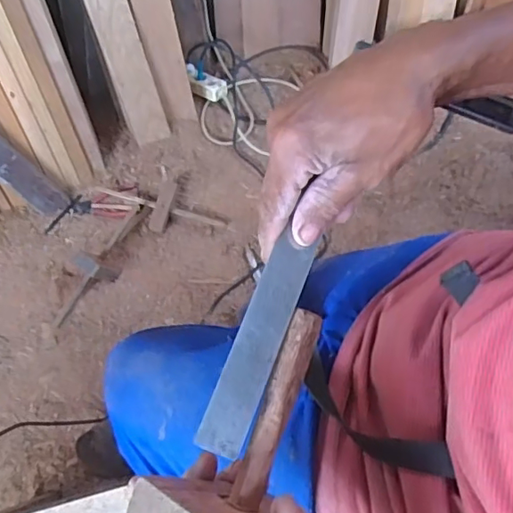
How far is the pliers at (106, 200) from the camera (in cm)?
144.9
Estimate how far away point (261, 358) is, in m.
0.336
